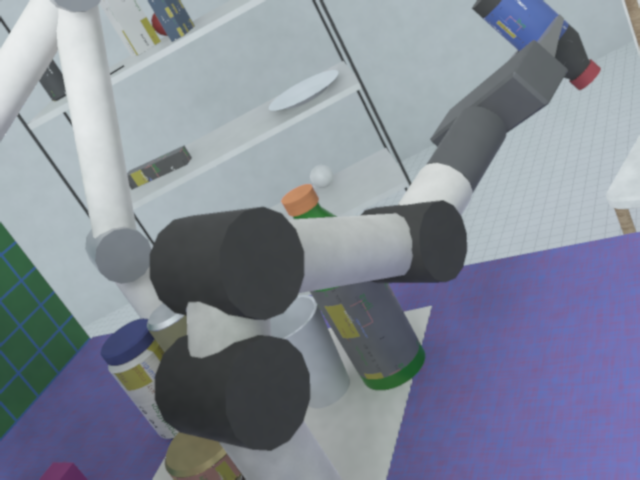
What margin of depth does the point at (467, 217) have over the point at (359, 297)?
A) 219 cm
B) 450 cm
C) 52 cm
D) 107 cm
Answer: A
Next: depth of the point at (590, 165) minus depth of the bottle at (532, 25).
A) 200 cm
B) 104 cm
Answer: A
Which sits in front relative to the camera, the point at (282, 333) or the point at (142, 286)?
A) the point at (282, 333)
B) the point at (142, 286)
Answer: A
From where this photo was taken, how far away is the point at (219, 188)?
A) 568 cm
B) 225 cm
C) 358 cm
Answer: C
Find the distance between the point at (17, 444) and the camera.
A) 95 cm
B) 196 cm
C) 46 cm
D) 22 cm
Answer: A
